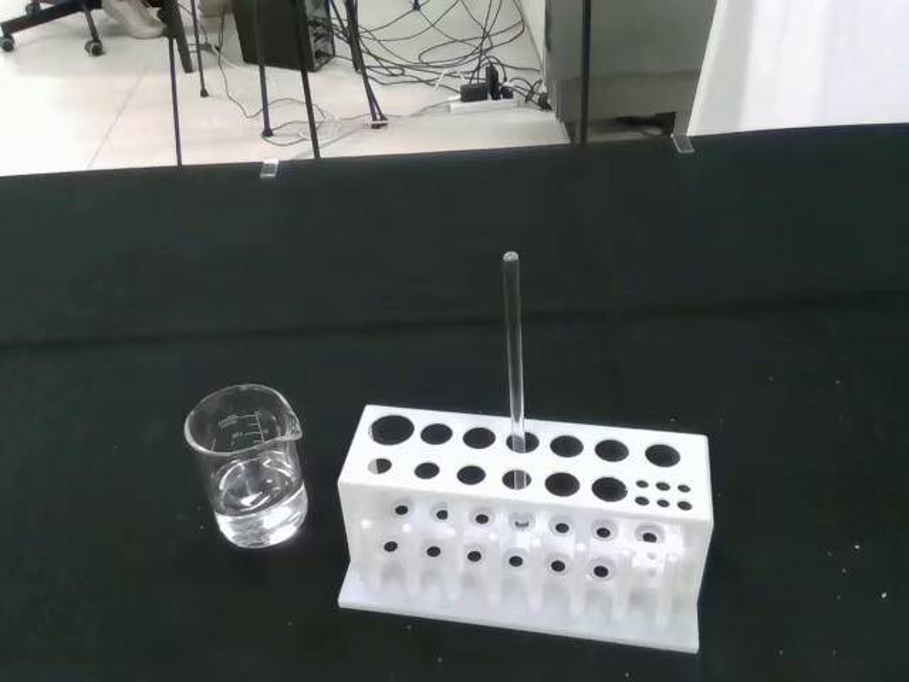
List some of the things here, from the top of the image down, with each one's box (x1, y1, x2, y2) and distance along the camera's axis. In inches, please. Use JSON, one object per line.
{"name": "black computer tower", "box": [232, 0, 335, 72], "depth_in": 125.3}
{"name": "white power strip", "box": [450, 97, 518, 115], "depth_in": 112.2}
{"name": "glass stirring rod", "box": [501, 251, 527, 489], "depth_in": 17.3}
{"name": "glass beaker", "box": [185, 385, 308, 547], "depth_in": 24.6}

